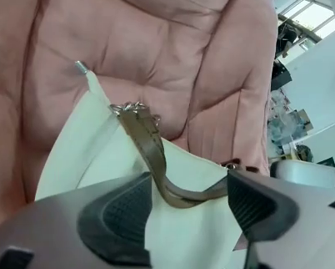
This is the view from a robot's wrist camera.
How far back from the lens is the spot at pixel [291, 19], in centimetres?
185.4 centimetres
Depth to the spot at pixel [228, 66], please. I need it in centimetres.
23.7 centimetres
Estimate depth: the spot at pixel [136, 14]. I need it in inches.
6.4 inches
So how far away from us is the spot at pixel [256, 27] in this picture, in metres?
0.183 metres
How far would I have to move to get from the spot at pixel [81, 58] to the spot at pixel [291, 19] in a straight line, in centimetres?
584.3 centimetres
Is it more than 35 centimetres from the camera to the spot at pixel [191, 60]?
no
